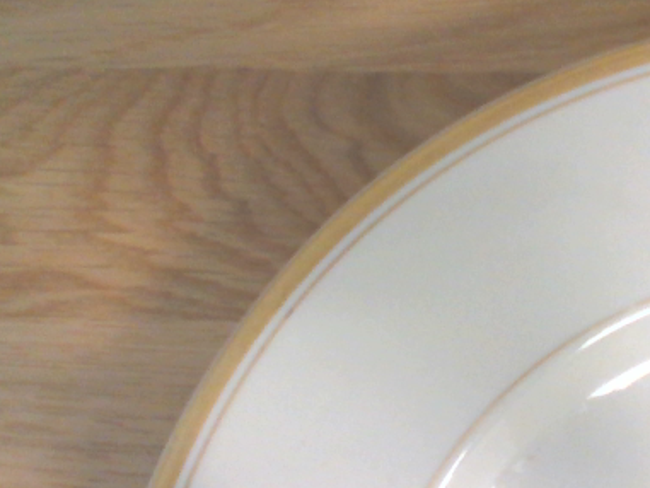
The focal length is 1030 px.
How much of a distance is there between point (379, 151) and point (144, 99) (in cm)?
4.5

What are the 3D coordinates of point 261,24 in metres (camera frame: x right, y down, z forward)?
(-0.012, -0.041, 0.199)

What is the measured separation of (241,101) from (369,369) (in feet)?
0.191

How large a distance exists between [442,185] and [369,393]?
37mm

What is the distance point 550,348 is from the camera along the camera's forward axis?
0.584 feet

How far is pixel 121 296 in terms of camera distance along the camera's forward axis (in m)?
0.195

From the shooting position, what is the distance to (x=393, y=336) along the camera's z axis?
17.4cm

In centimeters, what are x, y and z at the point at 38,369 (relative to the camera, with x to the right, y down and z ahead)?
(-5.3, 2.3, 19.5)

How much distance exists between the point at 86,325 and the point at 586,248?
92 mm

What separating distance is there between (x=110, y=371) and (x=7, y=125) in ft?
0.164

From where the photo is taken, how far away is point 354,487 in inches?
6.84

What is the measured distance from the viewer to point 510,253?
0.174 m

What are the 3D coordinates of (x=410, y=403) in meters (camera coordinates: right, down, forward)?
(0.014, 0.027, 0.175)

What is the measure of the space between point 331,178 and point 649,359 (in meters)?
0.067

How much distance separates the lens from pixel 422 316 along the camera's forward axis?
17.4cm

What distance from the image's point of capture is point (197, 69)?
0.199m

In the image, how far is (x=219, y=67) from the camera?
7.82 inches

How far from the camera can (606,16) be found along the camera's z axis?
0.193m
